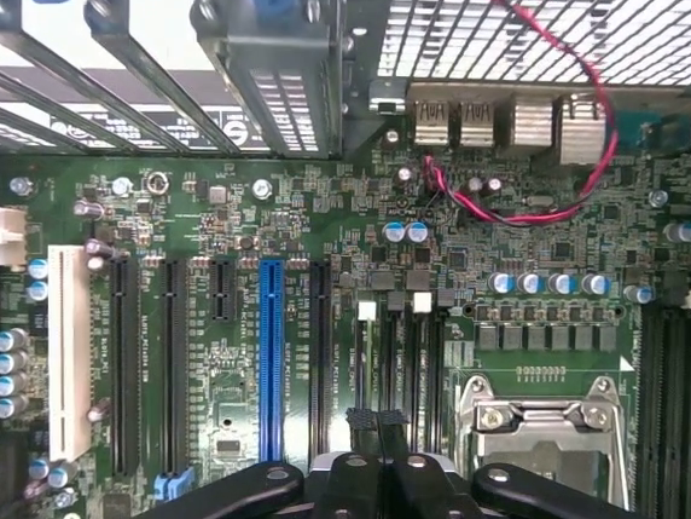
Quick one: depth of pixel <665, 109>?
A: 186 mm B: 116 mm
A
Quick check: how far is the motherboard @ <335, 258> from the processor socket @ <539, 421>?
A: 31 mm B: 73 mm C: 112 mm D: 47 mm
C
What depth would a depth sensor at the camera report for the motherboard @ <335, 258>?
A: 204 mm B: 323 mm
A
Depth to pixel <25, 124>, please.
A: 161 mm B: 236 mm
A
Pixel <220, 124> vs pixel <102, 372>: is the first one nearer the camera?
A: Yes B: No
A
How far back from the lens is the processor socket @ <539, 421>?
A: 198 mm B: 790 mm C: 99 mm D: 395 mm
A
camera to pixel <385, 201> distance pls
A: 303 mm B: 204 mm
B
